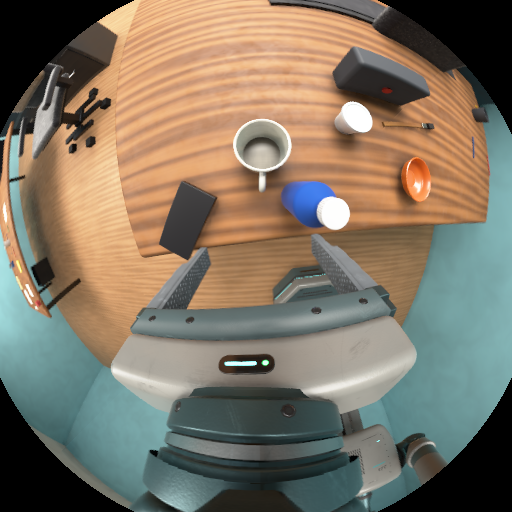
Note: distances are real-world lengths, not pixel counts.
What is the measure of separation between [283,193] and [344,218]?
17.9cm

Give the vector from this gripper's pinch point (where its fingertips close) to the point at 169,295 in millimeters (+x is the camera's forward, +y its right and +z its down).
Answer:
(-93, -69, 38)

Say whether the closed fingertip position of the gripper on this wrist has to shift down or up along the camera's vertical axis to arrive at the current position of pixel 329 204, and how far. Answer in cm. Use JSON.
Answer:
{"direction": "up", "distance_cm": 4.4}

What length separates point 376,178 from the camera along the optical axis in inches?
12.57

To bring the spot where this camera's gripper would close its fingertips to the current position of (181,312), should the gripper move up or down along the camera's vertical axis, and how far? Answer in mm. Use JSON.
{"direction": "down", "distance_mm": 37}

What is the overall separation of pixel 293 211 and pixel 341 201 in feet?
0.28

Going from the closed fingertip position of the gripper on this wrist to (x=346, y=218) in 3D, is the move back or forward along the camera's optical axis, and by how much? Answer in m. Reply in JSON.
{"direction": "back", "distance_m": 0.046}

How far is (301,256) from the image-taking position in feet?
4.00

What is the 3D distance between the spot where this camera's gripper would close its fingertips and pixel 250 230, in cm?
18.6

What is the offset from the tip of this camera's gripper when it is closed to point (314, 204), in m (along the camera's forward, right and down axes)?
(-0.019, 0.066, -0.054)

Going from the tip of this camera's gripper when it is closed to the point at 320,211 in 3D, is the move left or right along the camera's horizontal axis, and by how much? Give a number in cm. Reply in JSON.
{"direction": "right", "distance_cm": 6.3}

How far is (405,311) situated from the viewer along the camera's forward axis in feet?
4.93

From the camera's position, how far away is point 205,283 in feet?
4.37

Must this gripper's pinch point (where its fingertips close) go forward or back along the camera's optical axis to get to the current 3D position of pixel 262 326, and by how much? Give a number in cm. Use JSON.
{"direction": "back", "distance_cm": 14.2}

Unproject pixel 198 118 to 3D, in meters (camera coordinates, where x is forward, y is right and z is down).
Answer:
(0.277, -0.127, -0.305)

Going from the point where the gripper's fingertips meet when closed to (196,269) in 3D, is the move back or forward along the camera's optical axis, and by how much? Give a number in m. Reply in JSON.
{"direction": "back", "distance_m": 0.039}

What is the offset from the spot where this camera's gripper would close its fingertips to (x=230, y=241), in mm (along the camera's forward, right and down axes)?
(191, -64, -26)

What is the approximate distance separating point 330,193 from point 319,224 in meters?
0.04

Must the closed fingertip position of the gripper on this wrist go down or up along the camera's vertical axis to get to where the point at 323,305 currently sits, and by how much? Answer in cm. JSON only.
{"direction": "down", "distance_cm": 3.0}

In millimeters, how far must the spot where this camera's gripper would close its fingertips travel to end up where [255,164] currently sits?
214
